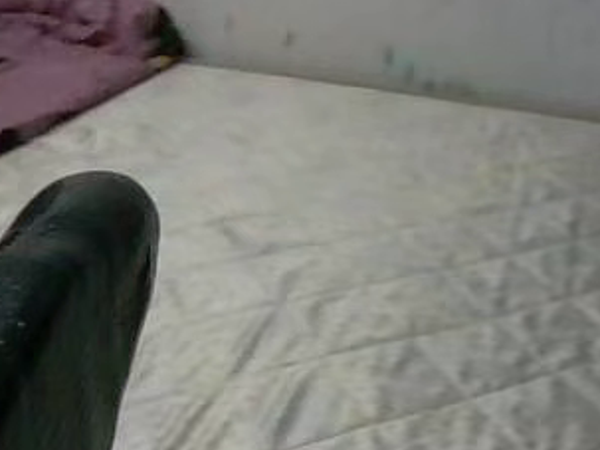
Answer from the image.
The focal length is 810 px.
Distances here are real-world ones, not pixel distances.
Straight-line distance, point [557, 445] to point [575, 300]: twenty-two centimetres.
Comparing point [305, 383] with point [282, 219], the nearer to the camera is point [305, 383].
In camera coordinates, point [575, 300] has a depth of eighty-five centimetres.
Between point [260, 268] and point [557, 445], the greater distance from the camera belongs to point [260, 268].
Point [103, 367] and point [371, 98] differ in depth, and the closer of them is point [103, 367].
